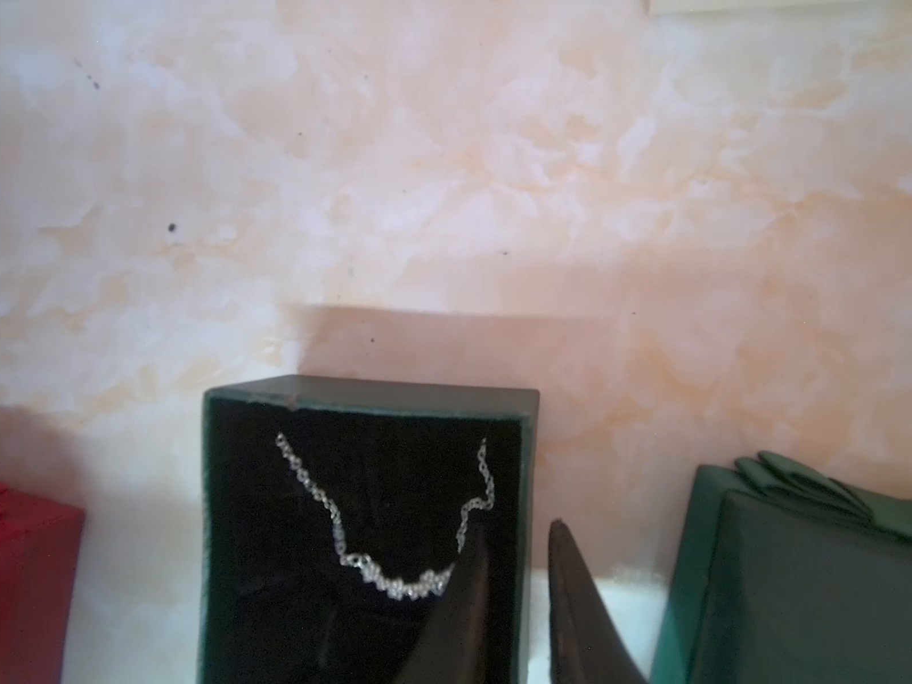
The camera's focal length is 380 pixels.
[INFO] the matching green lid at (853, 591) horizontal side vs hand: right
